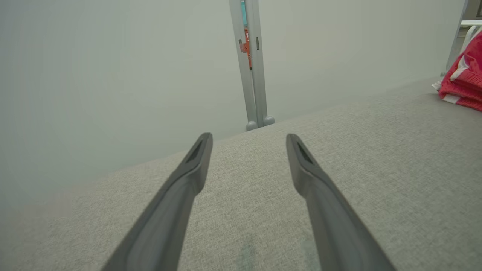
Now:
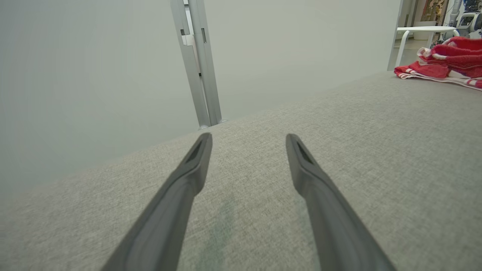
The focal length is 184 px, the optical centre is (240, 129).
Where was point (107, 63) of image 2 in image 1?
[180, 69]
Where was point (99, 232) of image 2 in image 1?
[212, 193]
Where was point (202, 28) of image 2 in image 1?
[256, 37]
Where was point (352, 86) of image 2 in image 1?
[396, 96]
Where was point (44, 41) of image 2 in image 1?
[136, 52]
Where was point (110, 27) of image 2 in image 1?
[183, 40]
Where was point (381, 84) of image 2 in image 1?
[426, 95]
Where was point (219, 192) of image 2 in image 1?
[282, 177]
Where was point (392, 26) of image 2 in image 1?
[455, 23]
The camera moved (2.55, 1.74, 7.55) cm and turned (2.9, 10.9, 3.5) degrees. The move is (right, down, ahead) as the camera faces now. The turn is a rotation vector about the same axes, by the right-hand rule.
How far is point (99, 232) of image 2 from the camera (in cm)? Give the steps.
Match in image 1: (212, 193)
Lens distortion: too large to triangulate
Estimated depth: about 11.2 cm
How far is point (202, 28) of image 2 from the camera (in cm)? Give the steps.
Match in image 1: (256, 37)
Lens distortion: small
Without the rotation = (256, 37) rotated by (-2.9, -10.9, -3.5) degrees = (216, 48)
Disparity in y = 48 - 28 = 20 px
Pixels from centre = 48 - 129 = -81 px
Depth = (focal length * move down - pixels from centre * move ahead) / disparity = (184 * 1.74 - (-81) * 7.55) / 20 = (320.16 - (-611.55)) / 20 = 931.71 / 20 = 46.6 cm
